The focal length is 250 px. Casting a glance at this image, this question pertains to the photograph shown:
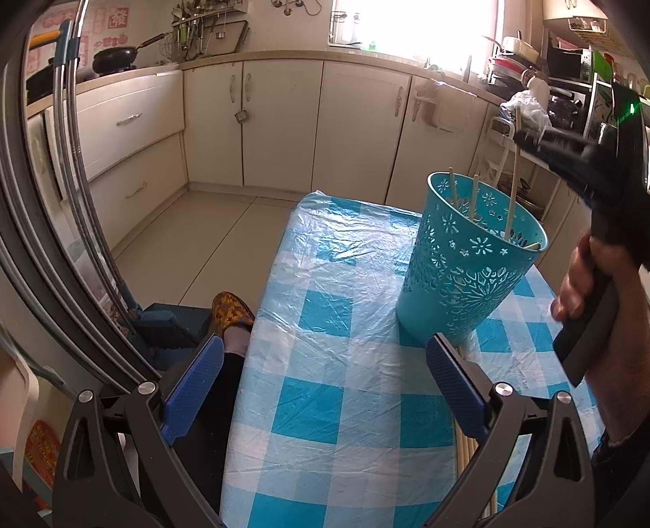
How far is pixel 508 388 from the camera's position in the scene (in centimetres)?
6.0

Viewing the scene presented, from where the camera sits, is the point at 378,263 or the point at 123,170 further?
the point at 123,170

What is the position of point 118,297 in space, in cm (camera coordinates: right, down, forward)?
(-42.2, 6.9, 38.1)

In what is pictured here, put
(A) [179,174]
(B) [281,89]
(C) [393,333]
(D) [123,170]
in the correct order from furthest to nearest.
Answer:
(A) [179,174] → (B) [281,89] → (D) [123,170] → (C) [393,333]

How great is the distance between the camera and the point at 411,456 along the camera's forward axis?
6.31 inches

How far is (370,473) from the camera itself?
0.149m

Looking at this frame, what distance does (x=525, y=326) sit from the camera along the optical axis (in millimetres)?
278

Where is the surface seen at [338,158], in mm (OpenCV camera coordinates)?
(64, -487, 1084)

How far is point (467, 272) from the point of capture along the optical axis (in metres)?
0.174

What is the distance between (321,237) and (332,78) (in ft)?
2.855

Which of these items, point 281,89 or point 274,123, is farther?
point 274,123

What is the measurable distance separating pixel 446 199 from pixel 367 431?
244 mm

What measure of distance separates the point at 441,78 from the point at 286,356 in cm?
113.1

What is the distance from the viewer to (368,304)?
0.953 ft

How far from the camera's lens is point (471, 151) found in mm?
925

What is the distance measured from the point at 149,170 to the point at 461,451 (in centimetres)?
135.3

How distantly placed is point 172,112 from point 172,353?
1089 millimetres

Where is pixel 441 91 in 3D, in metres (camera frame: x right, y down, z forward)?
(0.432, -0.634, 0.690)

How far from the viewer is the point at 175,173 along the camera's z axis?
44.30 inches

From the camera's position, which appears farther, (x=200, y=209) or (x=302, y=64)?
(x=200, y=209)

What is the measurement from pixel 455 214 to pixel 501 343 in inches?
8.54

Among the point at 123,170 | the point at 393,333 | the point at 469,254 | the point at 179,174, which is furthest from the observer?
the point at 179,174

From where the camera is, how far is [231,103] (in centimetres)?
94.2
